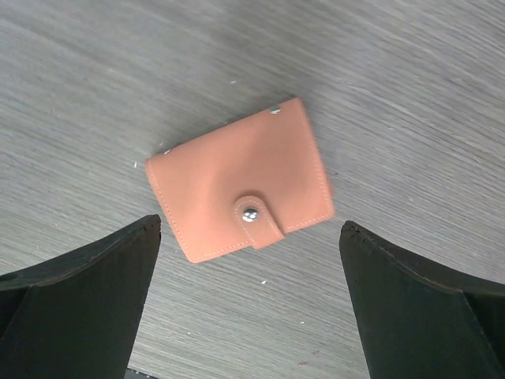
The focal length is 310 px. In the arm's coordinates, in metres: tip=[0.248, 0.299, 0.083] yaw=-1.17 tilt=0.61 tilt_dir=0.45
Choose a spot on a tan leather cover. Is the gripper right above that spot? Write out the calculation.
Tan leather cover: at (258, 162)
Spot straight below the gripper: (251, 198)
Offset right in the image ≈ 0.003 m
Offset up in the image ≈ 0.023 m
Image right, in the arm's axes = (cos(yaw), sin(yaw)) = (cos(-1.17), sin(-1.17)) = (0.390, -0.921)
Image up, in the arm's axes = (-sin(yaw), cos(yaw)) = (0.921, 0.390)
Move = offset right × image right + offset up × image up = 0.003 × (0.390, -0.921) + 0.023 × (0.921, 0.390) = (0.022, 0.006) m
New position = tip + move = (0.248, 0.299) + (0.022, 0.006) = (0.270, 0.305) m
Length of the move = √(0.022² + 0.006²) = 0.023 m
Lined up (within 0.02 m)? 0.023 ≥ 0.02, so no
